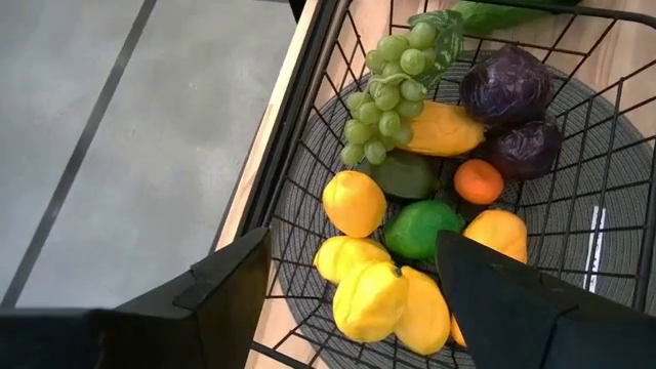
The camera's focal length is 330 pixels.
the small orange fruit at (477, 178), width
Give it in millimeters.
43 millimeters
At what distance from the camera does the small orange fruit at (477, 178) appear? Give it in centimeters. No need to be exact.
30 centimeters
